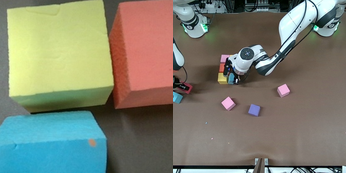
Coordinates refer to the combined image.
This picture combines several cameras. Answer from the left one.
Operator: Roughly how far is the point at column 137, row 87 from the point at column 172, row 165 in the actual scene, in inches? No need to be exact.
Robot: ~3 inches
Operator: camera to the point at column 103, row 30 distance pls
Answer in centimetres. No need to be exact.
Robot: ~15 centimetres
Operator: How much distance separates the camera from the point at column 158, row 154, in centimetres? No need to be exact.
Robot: ~19 centimetres
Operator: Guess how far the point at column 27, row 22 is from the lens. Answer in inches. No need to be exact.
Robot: ~6 inches
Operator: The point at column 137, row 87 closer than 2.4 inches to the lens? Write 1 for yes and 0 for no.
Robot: 0
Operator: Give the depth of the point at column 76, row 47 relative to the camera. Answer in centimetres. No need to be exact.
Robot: ~15 centimetres
